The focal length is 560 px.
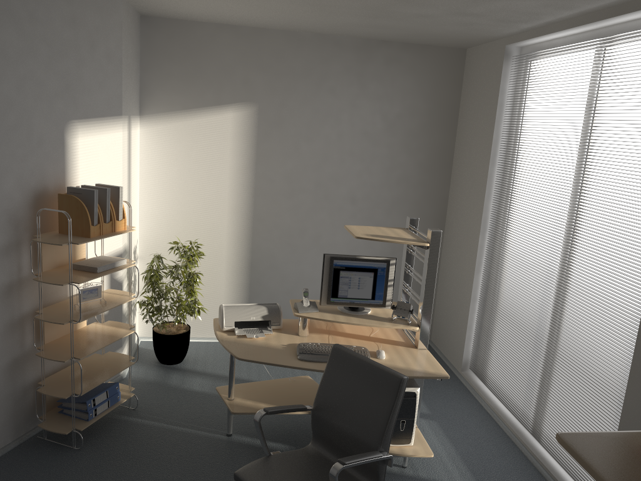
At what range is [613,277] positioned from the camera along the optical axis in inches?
128

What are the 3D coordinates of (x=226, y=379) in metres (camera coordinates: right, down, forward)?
(-0.80, 1.19, 4.74)

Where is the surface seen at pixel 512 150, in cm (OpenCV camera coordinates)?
(161, -76, 467)

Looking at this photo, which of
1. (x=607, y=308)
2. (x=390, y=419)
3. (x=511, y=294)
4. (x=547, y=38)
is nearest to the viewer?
(x=390, y=419)

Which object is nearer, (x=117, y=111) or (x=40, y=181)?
(x=40, y=181)

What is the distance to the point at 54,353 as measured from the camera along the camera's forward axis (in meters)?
3.55

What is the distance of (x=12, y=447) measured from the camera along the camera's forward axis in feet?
11.8

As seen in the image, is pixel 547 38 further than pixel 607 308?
Yes

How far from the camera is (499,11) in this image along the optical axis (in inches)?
142

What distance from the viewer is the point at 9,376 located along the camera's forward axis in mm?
3511

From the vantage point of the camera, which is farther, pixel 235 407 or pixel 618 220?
pixel 235 407

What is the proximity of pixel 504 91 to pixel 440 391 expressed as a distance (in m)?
2.61

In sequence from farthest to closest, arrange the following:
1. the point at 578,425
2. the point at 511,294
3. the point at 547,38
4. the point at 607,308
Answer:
1. the point at 511,294
2. the point at 547,38
3. the point at 578,425
4. the point at 607,308

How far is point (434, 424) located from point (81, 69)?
3.62m

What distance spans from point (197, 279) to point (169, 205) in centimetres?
79

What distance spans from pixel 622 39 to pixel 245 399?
336 cm

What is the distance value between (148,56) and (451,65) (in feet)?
9.18

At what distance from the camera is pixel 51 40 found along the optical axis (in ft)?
11.4

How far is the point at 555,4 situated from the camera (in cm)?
330

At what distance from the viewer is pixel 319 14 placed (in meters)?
4.17

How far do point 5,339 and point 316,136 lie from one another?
10.1 ft

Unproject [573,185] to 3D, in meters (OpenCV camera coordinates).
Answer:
(1.67, -0.37, 3.66)

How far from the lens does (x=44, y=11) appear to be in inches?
134
